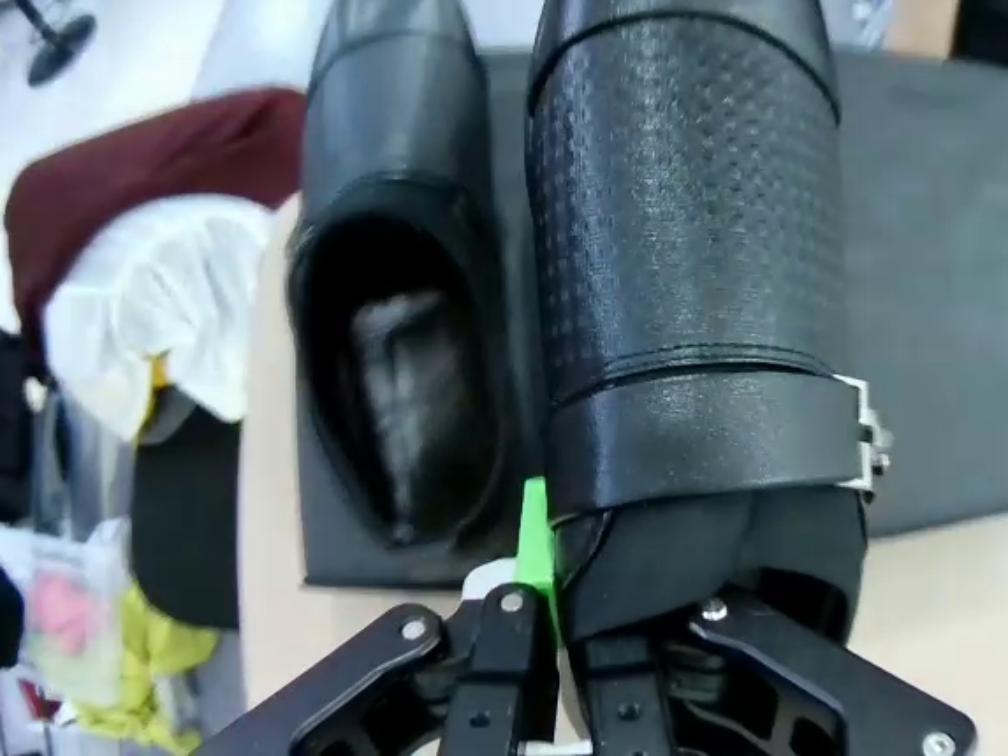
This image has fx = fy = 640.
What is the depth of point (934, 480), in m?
0.277
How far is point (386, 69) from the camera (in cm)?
23.3
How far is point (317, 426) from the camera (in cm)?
20.3
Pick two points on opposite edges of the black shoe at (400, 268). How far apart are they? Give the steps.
Physical size: about 7.0 cm
Endpoints: (291, 275), (498, 262)
Apparent size = sqrt((498 - 291)^2 + (275 - 262)^2) = 207 px
